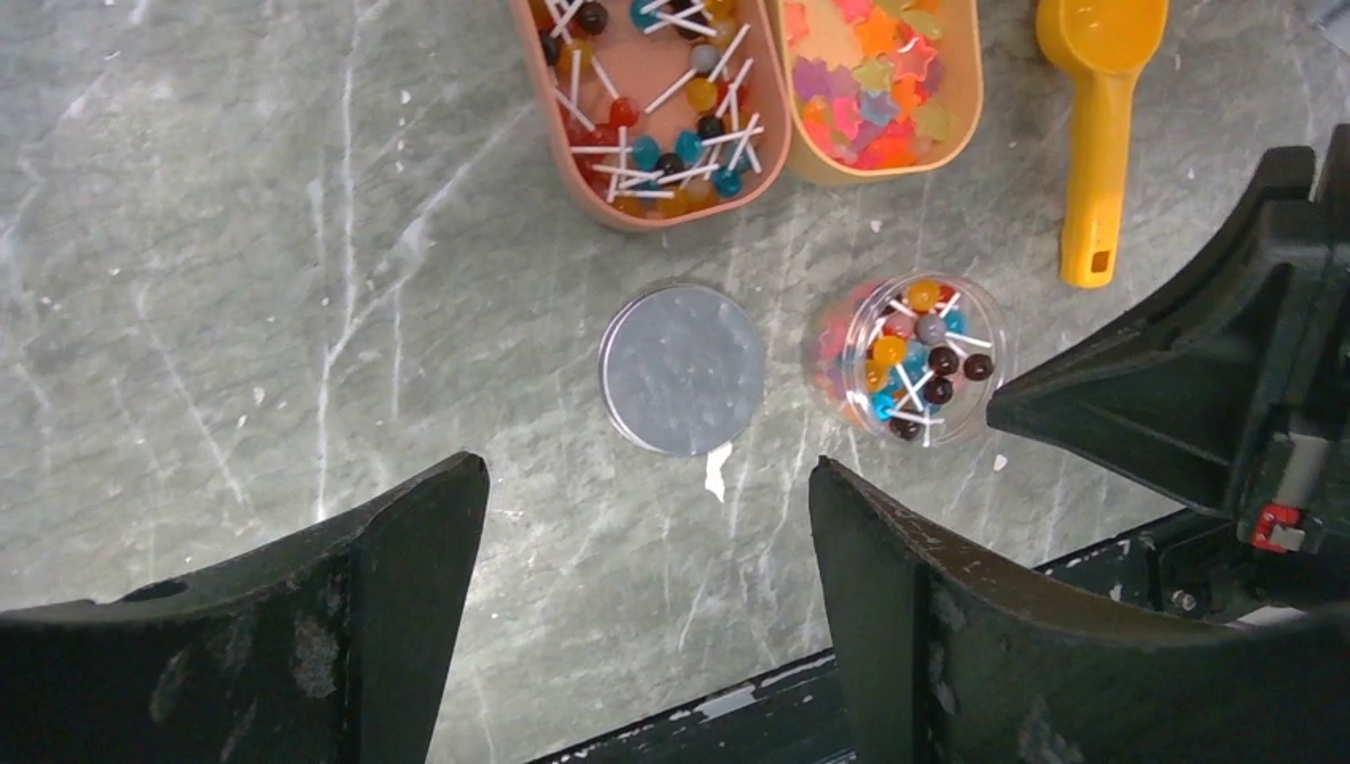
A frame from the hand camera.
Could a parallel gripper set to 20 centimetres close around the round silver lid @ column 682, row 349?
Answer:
yes
